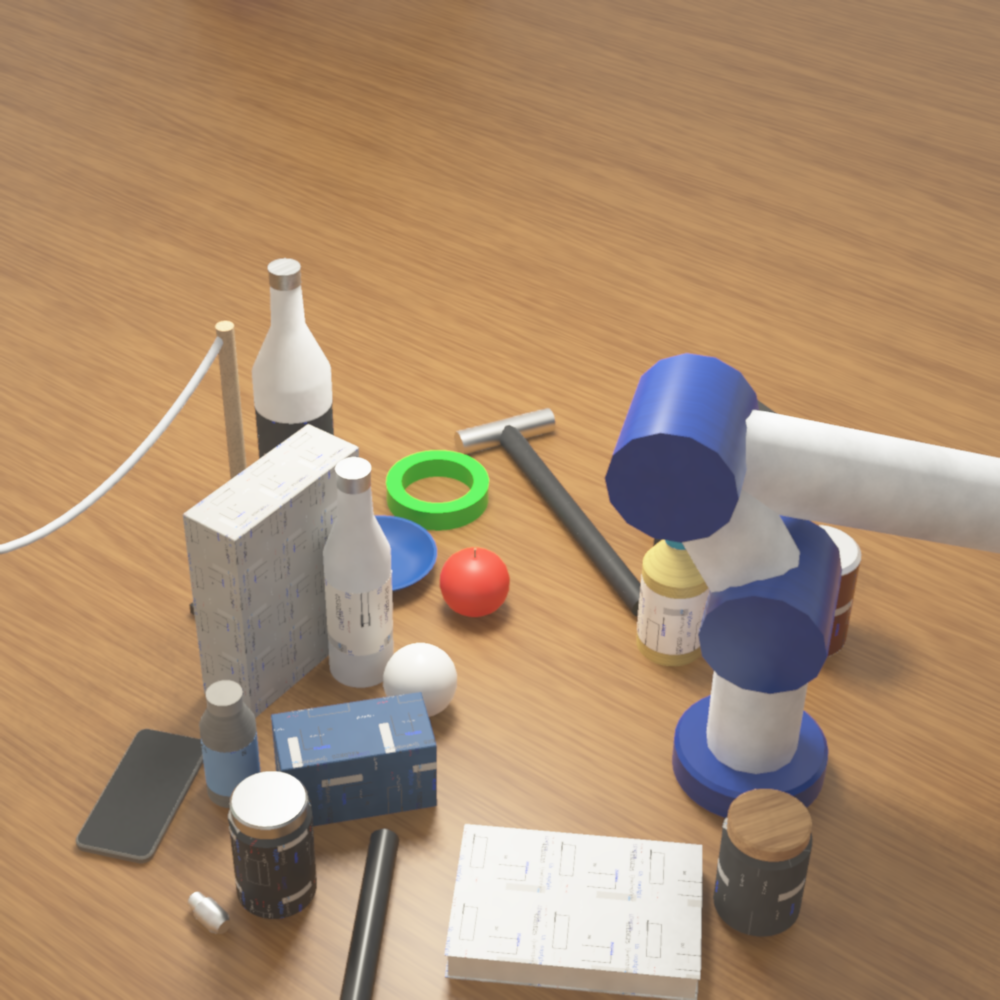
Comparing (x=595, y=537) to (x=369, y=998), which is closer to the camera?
(x=369, y=998)

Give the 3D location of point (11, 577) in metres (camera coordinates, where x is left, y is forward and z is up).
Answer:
(0.483, 1.753, -0.077)

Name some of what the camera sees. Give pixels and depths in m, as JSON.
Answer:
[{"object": "ball", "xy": [422, 676], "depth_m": 1.566}, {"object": "box", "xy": [265, 567], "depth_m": 1.526}]

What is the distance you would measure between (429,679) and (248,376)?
603 millimetres

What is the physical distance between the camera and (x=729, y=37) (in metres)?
2.81

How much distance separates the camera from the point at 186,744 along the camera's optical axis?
1.57m

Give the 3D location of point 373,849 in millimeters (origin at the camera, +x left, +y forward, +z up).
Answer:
(104, 1455, -287)

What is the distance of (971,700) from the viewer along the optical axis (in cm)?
163.7

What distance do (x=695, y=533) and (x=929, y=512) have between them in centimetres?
20.5

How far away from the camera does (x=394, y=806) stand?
1.51 m

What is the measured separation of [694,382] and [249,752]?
1.601 ft

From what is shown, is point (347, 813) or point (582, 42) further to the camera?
point (582, 42)

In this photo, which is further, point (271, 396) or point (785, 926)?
point (271, 396)

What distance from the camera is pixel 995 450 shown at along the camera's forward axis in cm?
194.7

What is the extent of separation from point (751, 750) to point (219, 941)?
18.32 inches

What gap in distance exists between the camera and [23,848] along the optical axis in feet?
4.86

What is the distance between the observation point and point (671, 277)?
7.306ft

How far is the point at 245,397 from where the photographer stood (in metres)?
2.00
